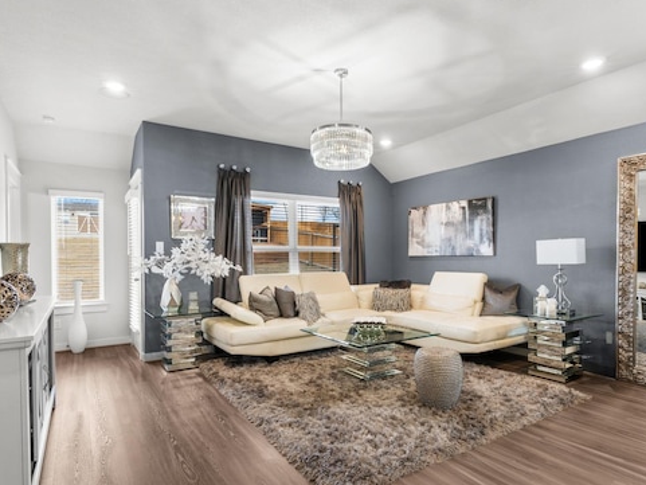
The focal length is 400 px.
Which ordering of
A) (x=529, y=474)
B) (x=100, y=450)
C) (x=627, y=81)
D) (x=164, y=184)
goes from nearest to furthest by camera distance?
(x=529, y=474), (x=100, y=450), (x=627, y=81), (x=164, y=184)

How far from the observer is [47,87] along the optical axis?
391 cm

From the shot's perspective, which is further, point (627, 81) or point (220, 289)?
point (220, 289)

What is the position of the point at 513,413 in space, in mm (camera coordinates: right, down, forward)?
(1467, 1312, 2992)

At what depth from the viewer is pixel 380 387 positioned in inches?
140

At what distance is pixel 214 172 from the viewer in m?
5.27

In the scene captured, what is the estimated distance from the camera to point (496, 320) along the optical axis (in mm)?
4537

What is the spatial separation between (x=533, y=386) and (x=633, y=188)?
2145mm

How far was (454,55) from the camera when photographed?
3.18 meters

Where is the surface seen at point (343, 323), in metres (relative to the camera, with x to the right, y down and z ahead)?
(0.23, 0.91, 4.48)

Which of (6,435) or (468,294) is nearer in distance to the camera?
(6,435)

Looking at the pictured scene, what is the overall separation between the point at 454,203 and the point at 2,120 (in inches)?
208

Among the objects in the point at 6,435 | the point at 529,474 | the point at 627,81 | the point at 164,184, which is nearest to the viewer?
the point at 6,435

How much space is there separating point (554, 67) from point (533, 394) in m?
2.79

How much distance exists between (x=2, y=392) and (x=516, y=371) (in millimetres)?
4235

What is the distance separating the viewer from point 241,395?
3.47 metres

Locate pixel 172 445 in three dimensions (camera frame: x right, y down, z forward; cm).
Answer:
(-97, 132, 264)

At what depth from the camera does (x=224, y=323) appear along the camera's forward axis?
4622 mm

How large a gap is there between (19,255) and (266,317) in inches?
94.0

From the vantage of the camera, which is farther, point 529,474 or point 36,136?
point 36,136

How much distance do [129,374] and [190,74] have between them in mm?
3021

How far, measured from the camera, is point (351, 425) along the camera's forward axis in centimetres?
279

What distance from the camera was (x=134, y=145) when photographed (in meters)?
5.39
